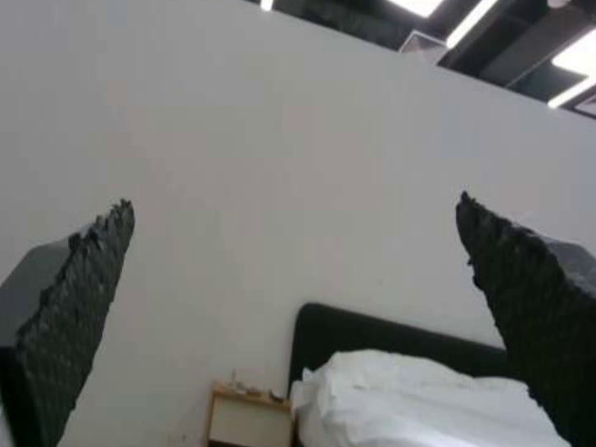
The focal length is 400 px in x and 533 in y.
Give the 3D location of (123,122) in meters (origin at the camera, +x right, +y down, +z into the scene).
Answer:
(-0.996, -0.433, 2.193)

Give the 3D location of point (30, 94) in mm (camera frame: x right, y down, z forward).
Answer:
(-1481, -536, 2087)

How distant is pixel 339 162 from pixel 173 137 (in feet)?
3.262

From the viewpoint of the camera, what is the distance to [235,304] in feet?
7.360

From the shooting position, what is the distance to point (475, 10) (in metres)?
4.561

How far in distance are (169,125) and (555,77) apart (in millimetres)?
5340

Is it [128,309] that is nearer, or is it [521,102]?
[128,309]

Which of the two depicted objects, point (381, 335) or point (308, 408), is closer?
point (308, 408)

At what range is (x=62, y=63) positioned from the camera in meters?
2.137

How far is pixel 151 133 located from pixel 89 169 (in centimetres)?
37.1

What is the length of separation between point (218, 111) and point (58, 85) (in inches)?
35.15

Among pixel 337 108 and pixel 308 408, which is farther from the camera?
pixel 337 108

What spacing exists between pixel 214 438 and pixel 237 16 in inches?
70.51

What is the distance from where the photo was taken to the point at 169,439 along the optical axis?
2067mm

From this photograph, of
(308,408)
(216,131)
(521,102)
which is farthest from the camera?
(521,102)

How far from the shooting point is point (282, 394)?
224.8 centimetres

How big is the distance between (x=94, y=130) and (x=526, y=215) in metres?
2.675

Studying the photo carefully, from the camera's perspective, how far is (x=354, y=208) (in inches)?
97.48

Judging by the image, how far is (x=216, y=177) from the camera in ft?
7.521

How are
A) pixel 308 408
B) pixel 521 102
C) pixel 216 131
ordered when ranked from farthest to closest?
pixel 521 102, pixel 216 131, pixel 308 408

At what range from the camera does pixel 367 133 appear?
8.376 feet

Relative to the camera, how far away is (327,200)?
2.439 m

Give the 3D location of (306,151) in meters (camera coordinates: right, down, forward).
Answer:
(0.043, -0.329, 2.440)
